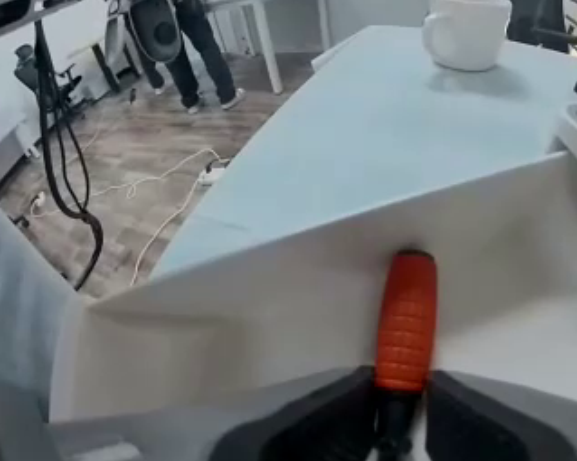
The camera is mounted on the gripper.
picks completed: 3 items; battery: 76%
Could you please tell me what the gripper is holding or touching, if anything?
The gripper's dark fingers appear to be closed around the lower end of a tool with a red-orange handle.
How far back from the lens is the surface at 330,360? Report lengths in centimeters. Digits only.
12.6
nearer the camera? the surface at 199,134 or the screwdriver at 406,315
screwdriver at 406,315
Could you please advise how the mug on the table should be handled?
It would be best to grasp the mug gently by its handle or body and keep it upright in case there is something in it.
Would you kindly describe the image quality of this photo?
The scene is evenly and brightly lit, but the picture is somewhat soft, and the gripper fingers at the bottom look blurry.
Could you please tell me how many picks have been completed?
So far, 3 items have been picked.
